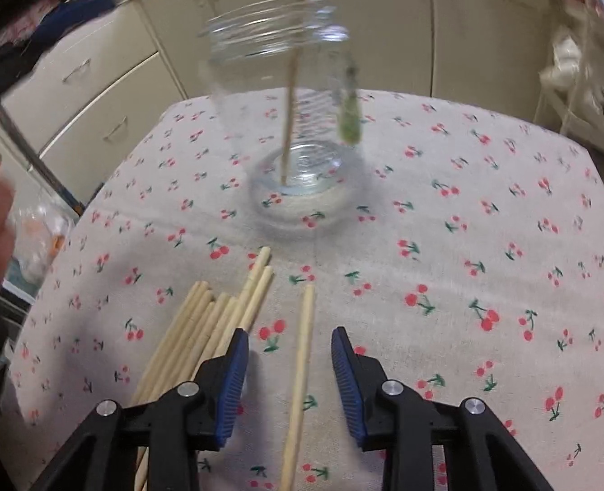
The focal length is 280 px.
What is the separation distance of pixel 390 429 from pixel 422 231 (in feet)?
0.383

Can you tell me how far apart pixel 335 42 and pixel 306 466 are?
19.2 centimetres

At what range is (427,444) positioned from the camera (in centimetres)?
5.0

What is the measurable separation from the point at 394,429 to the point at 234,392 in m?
0.052

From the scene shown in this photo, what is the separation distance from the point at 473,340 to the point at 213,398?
0.386ft

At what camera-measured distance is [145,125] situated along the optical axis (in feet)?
3.427

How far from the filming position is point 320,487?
0.284 ft

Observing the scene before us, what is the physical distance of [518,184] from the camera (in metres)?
0.154

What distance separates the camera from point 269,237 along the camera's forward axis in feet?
0.549

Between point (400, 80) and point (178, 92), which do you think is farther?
point (178, 92)

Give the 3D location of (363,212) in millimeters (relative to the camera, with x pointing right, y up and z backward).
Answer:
(37, 20, -165)

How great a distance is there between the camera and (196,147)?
0.242 m

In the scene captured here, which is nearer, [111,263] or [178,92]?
[111,263]

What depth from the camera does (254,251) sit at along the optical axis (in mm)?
164

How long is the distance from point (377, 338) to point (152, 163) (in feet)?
0.848

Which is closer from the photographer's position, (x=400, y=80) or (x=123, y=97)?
(x=400, y=80)

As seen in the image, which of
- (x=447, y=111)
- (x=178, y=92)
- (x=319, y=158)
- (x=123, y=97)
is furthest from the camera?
(x=178, y=92)

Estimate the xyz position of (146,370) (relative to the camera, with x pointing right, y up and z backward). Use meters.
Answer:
(-0.090, -0.070, -0.130)

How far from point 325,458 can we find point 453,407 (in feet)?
0.210

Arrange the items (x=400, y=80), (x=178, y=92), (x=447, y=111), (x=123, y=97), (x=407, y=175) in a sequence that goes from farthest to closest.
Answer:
(x=178, y=92)
(x=123, y=97)
(x=400, y=80)
(x=447, y=111)
(x=407, y=175)

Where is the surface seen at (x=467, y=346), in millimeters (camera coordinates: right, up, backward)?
(80, -46, -110)

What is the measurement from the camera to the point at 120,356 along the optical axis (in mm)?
137

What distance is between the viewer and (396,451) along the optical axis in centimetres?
4.9
